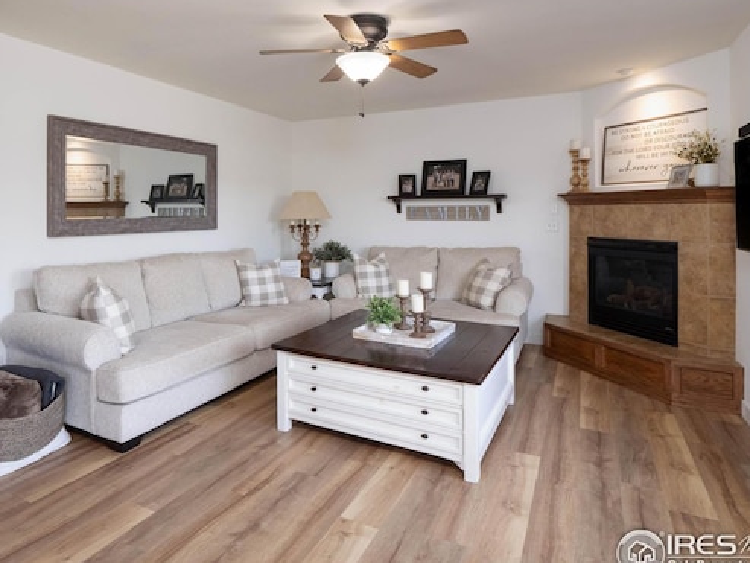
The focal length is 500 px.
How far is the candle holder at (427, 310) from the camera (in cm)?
299.4
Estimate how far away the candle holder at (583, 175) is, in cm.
444.9
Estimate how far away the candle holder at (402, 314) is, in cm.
306.8
